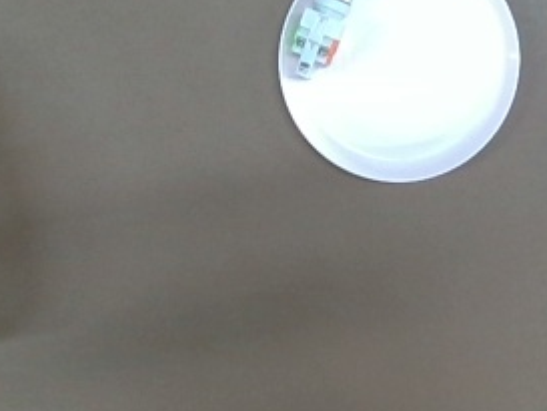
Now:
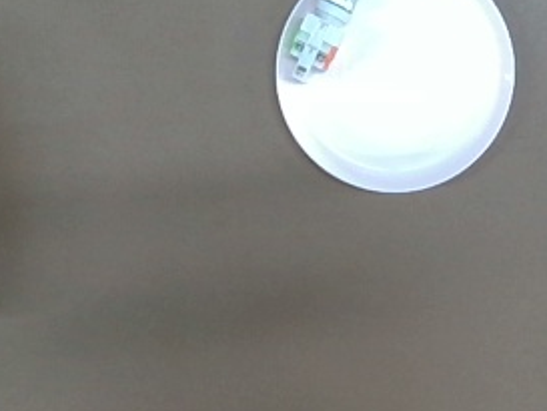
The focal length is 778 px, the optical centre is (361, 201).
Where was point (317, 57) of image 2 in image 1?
[319, 51]
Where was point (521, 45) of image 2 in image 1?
[524, 22]
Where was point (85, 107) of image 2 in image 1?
[92, 121]
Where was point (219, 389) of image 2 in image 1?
[248, 392]
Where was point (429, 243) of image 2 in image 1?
[447, 230]
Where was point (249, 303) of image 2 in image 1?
[271, 304]
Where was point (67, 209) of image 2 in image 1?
[82, 224]
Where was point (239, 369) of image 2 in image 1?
[266, 371]
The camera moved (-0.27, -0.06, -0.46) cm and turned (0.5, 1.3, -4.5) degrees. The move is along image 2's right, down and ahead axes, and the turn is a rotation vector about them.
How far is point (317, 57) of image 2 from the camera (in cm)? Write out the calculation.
In image 1: (319, 51)
Lens distortion: small
With the camera's turn undone = (319, 51) rotated by (-0.5, -1.3, 4.5) degrees = (313, 54)
Parallax in x = 313 - 317 = -4 px, too small to triangulate
Estimated depth ≈ 58.3 cm
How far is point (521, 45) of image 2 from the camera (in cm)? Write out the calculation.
In image 1: (524, 22)
Lens distortion: small
With the camera's turn undone = (524, 22) rotated by (-0.5, -1.3, 4.5) degrees = (519, 42)
Parallax in y = 42 - 45 = -3 px, too small to triangulate
Estimated depth ≈ 60.9 cm
